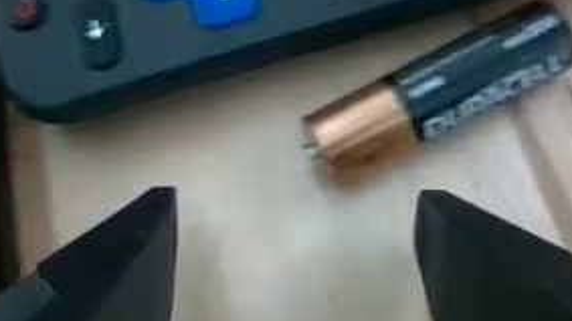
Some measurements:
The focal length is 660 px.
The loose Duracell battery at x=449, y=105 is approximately 1.3 cm in width.
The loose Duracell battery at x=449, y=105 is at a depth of 10.9 cm.
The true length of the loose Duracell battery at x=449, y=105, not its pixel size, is 4.8 cm.
